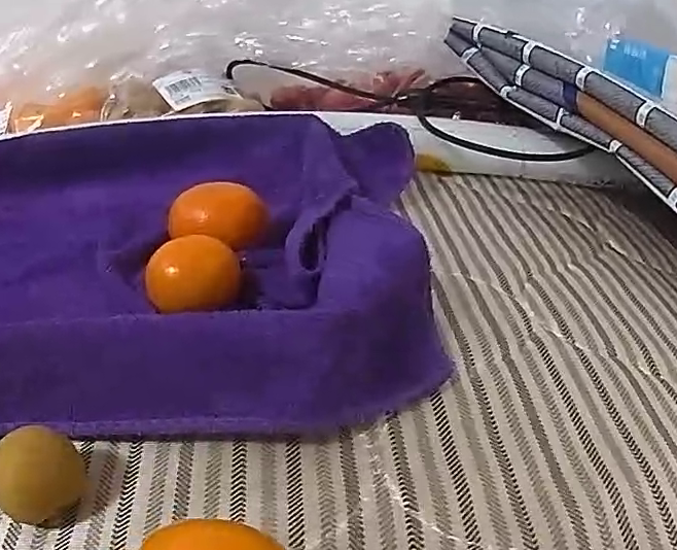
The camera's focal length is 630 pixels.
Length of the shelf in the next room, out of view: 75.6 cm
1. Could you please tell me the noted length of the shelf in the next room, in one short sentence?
The shelf in the next room is 75.6 cm long.
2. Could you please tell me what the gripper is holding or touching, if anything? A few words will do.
Nothing that can be seen
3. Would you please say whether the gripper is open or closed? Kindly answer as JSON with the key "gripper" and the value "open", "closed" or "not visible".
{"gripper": "not visible"}
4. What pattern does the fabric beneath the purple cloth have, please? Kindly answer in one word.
Striped
5. Estimate how far from the lens the striped quilt at (622, 518) is. Report lengths in cm.
16.0 cm.
6. Please tell me the depth of pixel (117, 474) as seen from the camera. Report lengths in cm.
16.7 cm.
7. What's the range from the camera to pixel (577, 262) (cm)?
29.9 cm.
